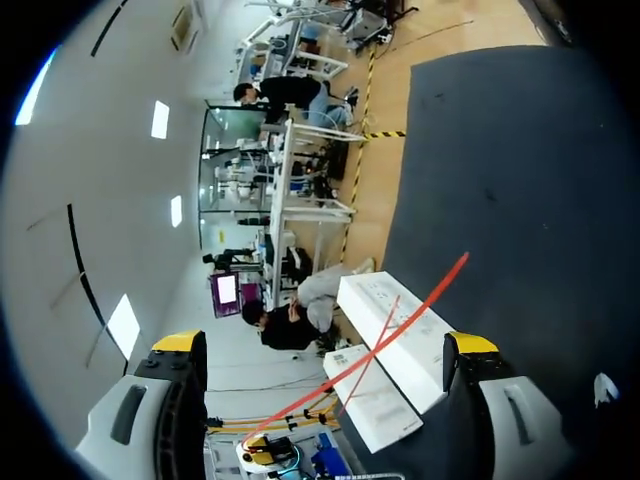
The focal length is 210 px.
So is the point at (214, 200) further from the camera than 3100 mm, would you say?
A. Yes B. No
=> A
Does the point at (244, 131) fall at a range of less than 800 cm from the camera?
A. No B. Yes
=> B
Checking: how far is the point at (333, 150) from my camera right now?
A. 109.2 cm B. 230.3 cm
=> B
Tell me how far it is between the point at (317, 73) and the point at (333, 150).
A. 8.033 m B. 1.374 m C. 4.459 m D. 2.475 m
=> B
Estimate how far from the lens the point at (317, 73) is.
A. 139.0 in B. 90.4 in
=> B
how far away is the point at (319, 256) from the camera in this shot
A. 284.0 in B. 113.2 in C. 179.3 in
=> B
